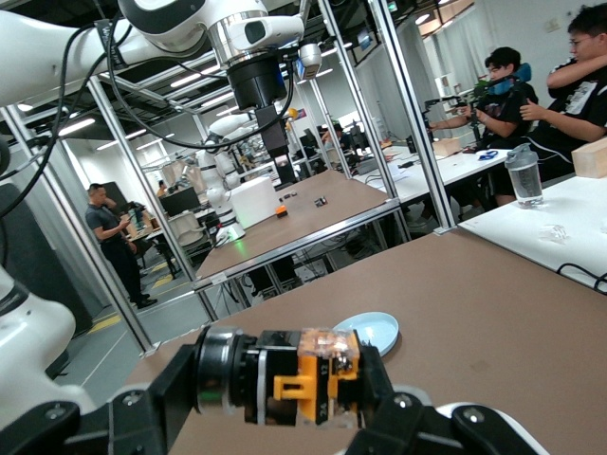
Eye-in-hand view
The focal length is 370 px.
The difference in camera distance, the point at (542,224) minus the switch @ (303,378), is 92 centimeters.
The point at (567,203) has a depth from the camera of 111 centimeters.
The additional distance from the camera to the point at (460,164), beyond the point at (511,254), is 116 centimeters.
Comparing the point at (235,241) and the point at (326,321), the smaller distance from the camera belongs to the point at (326,321).
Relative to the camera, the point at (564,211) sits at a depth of 106 centimeters.
